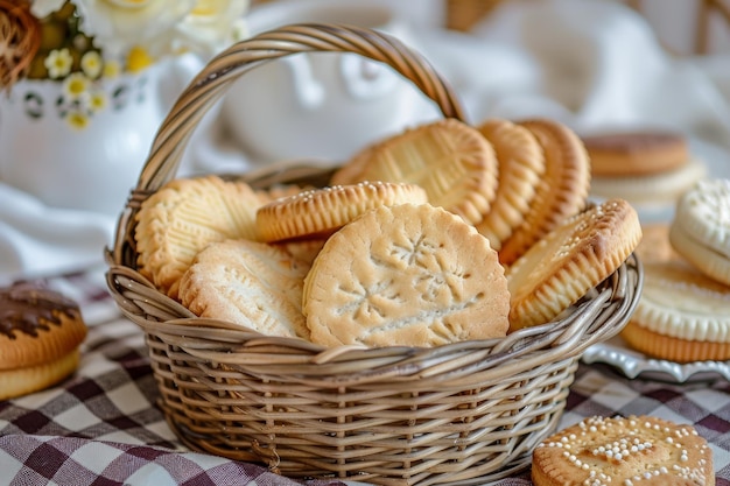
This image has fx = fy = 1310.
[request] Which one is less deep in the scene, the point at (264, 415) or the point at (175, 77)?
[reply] The point at (264, 415)
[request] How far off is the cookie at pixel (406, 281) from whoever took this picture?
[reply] 42.8 centimeters
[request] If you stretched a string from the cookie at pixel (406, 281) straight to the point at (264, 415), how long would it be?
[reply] 6.3 centimeters
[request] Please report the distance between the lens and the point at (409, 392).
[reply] 40.4 centimeters
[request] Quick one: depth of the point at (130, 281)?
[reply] 44.8 centimeters
